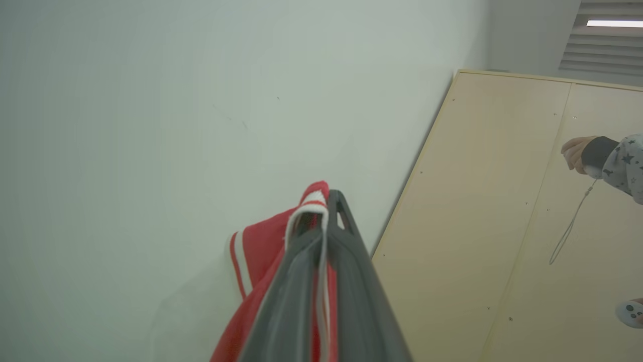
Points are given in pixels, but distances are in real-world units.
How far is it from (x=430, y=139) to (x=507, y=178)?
238mm

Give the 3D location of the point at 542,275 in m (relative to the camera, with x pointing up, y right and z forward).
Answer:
(-0.189, 0.495, 0.532)

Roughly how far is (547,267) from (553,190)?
0.634 feet

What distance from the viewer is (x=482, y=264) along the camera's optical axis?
0.590 meters

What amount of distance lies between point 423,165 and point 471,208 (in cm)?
18.3

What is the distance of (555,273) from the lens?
1.720 ft

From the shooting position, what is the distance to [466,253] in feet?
2.014

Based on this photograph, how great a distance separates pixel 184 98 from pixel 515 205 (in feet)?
2.417

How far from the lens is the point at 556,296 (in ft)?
1.670

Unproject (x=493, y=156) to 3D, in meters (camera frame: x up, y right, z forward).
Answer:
(0.101, 0.476, 0.674)

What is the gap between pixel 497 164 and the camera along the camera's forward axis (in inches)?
26.05

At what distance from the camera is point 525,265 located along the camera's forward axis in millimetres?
554

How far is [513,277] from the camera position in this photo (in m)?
0.556

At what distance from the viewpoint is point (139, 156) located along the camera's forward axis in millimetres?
261

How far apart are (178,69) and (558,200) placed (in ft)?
2.640

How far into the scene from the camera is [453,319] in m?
0.582

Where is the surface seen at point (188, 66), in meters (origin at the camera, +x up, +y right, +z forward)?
(0.130, -0.140, 0.246)

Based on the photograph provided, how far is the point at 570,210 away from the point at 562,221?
0.035 meters
